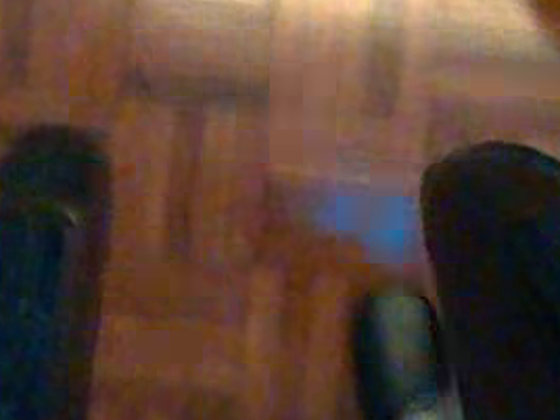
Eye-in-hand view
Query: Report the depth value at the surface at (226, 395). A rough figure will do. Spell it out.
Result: Twenty-six inches
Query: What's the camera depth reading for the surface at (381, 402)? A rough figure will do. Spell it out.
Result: Twenty-four inches
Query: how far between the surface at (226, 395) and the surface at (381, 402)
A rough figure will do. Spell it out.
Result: Five inches
